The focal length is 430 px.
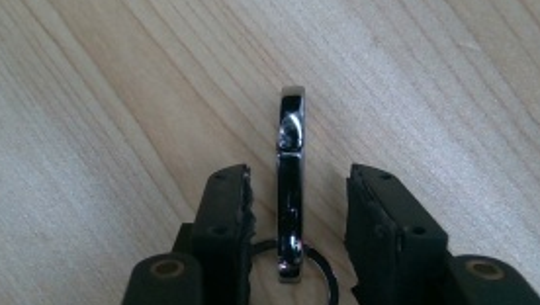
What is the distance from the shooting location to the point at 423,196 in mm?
115

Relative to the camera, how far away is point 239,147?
0.387 ft

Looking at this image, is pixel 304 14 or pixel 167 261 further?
pixel 304 14

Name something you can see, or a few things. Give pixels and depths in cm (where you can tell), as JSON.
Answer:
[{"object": "metal clip", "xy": [290, 171], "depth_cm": 9.8}, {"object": "table", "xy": [45, 88], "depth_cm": 12.2}, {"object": "key ring", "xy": [290, 298]}]

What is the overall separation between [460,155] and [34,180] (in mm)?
119

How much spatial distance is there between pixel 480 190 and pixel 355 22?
5.7cm

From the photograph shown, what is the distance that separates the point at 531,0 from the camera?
118mm

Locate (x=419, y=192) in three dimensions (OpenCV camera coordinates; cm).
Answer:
(4.0, 1.1, 11.5)

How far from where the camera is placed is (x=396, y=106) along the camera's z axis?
0.384 feet

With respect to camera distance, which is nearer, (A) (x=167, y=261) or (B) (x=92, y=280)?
(A) (x=167, y=261)

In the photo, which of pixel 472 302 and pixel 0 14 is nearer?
pixel 472 302

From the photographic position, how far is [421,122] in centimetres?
11.6

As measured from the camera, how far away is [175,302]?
0.061 meters

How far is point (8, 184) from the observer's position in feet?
0.392

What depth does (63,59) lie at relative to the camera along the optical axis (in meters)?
0.122

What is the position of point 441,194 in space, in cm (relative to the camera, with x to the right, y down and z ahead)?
(4.6, 1.1, 11.5)

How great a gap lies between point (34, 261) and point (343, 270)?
0.087m

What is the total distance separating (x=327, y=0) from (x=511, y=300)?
8.9 cm
